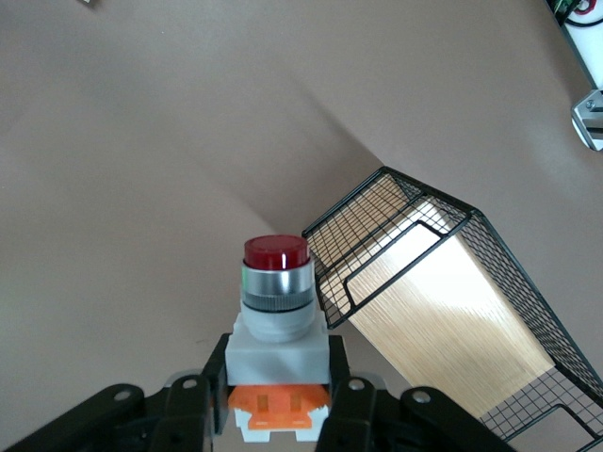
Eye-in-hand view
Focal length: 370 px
Compared with the red button located at (275, 293), is the basket located at (509, 275) closer to the camera? Write 1 for yes and 0 for no.
0
Determine the distance from the basket located at (509, 275) to the red button located at (275, 293).
29.2 cm
Farther one, point (140, 393) or point (264, 108)?
Point (264, 108)
What distance separates point (201, 84) from the camera?
46.9 cm
Camera-to-point (368, 89) range?
48.8 cm
Estimate depth: point (567, 46).
49.3 cm
Looking at this photo, what's the depth of point (90, 107)?
46.7 cm
Distance between point (567, 46) and point (60, 247) please
75.7 cm
